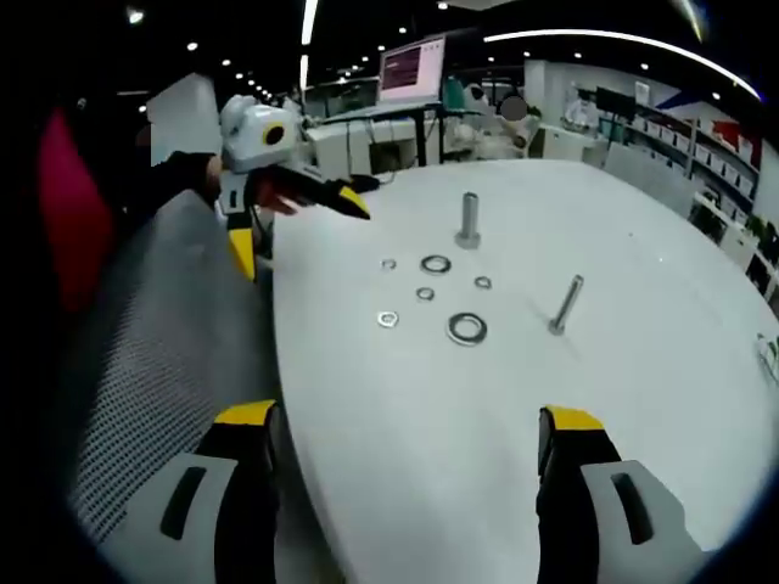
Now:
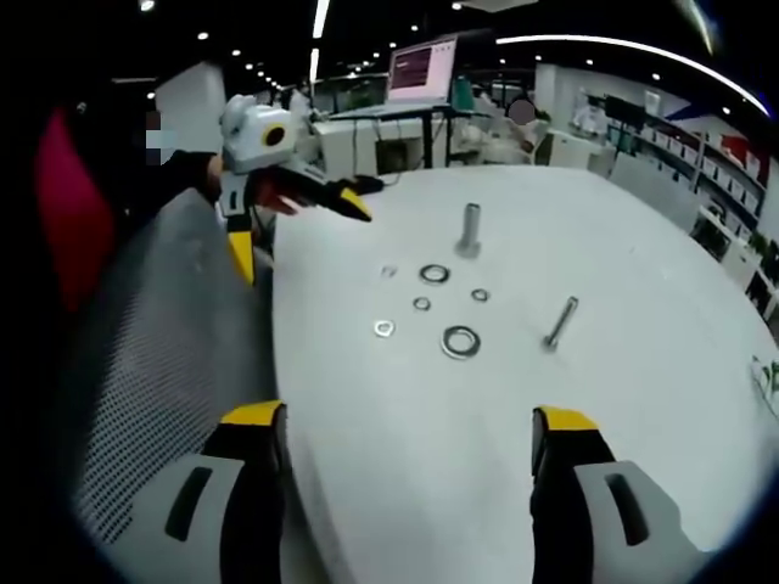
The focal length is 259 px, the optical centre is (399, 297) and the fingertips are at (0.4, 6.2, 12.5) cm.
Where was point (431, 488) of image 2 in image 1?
[436, 485]
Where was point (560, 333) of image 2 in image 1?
[566, 316]
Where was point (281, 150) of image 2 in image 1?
[280, 149]
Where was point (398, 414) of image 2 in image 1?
[405, 405]
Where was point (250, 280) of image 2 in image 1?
[250, 277]
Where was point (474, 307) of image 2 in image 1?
[478, 294]
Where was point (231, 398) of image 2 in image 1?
[232, 396]
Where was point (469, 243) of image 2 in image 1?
[468, 234]
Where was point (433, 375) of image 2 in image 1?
[439, 363]
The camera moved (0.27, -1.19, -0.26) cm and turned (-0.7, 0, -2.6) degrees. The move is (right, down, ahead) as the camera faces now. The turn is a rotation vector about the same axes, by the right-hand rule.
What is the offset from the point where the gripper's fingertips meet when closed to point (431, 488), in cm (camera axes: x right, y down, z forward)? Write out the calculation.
In image 1: (436, 485)
Lens distortion: too large to triangulate
Depth by eye ≈ 13.7 cm
Right of the camera ≈ 2.2 cm
Down from the camera ≈ 12.7 cm
Offset = (right, down, depth) - fingertips = (2.2, 12.7, 13.7) - (0.4, 6.2, 12.5) = (1.8, 6.5, 1.2) cm
Would closing now pinch that exact spot? no
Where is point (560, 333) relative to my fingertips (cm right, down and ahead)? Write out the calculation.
In image 1: (566, 316)
Lens distortion: too large to triangulate
Depth by eye ≈ 19.9 cm
Right of the camera ≈ 14.5 cm
Down from the camera ≈ 3.3 cm
Offset = (right, down, depth) - fingertips = (14.5, 3.3, 19.9) - (0.4, 6.2, 12.5) = (14.1, -2.9, 7.4) cm
Would closing now pinch that exact spot? no
